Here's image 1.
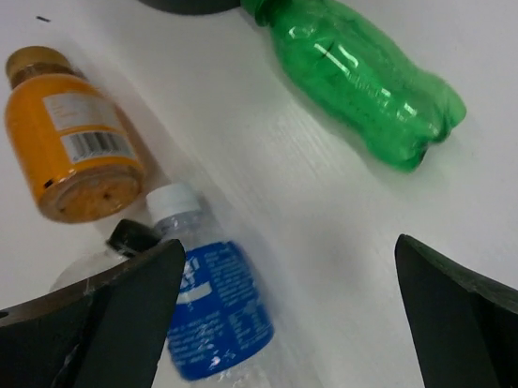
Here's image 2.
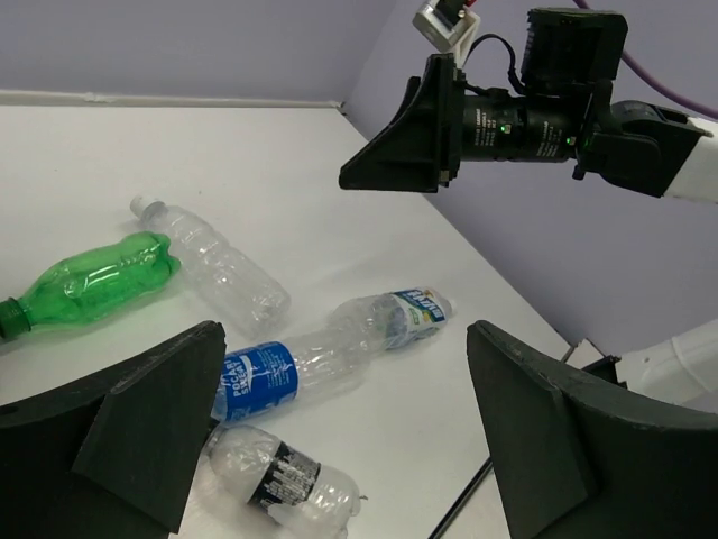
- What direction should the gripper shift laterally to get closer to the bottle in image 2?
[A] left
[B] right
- [A]
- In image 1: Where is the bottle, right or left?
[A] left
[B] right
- [B]
